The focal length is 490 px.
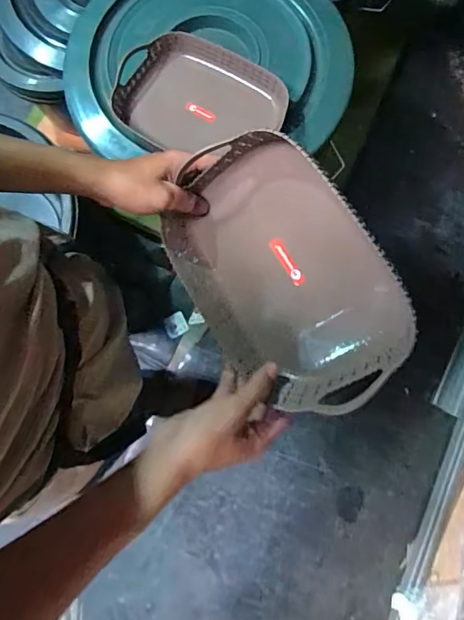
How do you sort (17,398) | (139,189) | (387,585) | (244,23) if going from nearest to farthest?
(17,398) → (139,189) → (244,23) → (387,585)

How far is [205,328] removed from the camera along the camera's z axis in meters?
1.429

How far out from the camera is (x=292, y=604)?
1.396 m

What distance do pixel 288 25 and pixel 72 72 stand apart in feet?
1.641

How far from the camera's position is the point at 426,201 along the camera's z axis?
4.759ft

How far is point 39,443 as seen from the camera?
45.3cm

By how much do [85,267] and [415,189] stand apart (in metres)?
1.219

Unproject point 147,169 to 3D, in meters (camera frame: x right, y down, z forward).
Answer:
(-0.087, -0.147, 0.477)

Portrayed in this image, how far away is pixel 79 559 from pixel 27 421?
117 millimetres

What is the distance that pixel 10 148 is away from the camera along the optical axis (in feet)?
1.469

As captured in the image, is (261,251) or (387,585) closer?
(261,251)

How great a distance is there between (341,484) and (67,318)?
1079 millimetres

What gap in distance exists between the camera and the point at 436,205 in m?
1.443

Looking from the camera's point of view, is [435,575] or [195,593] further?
[195,593]

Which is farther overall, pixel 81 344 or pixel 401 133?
pixel 401 133

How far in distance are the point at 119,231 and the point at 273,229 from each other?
0.958 metres

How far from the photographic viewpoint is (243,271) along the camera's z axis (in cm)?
55.7

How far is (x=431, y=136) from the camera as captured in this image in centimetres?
144.1

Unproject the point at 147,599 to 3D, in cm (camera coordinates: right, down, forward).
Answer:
(-20.1, 63.9, 139.0)

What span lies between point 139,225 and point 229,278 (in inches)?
33.89

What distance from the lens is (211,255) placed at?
0.549 m

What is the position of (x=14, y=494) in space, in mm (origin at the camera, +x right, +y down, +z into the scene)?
(-173, 133, 441)

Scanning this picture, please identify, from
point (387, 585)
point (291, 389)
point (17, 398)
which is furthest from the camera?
point (387, 585)
